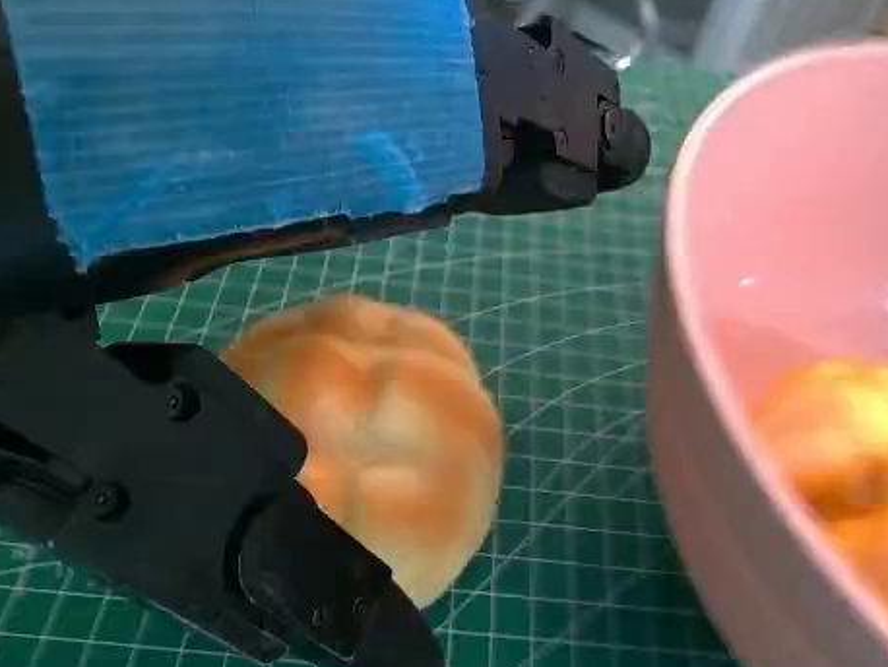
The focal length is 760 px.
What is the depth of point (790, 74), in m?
0.175
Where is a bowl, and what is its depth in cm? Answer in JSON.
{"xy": [881, 200], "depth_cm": 21.1}
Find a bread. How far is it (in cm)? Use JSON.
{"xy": [388, 404], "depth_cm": 15.7}
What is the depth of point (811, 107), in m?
0.185
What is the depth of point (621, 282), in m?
0.262
